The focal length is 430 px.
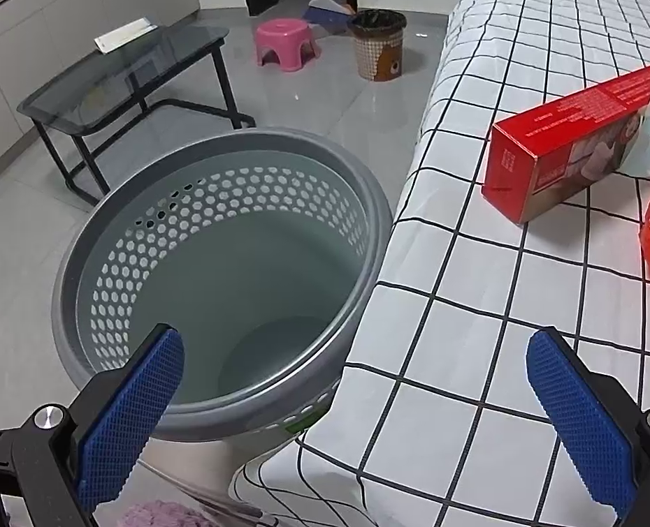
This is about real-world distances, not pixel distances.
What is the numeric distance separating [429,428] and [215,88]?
2041mm

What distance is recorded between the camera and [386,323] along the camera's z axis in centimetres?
20.8

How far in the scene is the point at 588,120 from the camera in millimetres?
206

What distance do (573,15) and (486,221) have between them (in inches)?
16.65

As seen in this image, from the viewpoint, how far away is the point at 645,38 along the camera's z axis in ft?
1.248

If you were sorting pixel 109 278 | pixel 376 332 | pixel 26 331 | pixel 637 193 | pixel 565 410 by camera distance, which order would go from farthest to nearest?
pixel 26 331, pixel 109 278, pixel 637 193, pixel 376 332, pixel 565 410

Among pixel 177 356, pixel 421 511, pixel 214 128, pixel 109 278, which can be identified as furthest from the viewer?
pixel 214 128

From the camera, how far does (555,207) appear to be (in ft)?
0.776

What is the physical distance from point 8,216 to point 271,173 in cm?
182.7

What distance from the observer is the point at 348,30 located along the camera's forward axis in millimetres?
2061

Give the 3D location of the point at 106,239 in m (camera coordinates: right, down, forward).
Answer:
(-0.194, -0.017, 0.346)

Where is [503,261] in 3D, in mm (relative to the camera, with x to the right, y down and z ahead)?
(97, 1, 220)

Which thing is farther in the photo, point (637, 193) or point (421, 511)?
point (637, 193)

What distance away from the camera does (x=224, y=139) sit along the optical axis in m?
0.369

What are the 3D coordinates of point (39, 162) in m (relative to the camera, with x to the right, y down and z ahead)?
(-1.463, -0.453, 1.789)

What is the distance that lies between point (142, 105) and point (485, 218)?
6.652ft

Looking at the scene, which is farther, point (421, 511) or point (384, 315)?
point (384, 315)

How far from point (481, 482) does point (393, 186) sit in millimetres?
1254

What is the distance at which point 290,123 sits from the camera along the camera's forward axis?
1.642 metres

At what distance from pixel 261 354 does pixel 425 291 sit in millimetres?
324

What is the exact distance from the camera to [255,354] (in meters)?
0.498

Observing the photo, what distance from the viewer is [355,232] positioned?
1.126 ft

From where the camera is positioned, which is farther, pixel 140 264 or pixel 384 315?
pixel 140 264
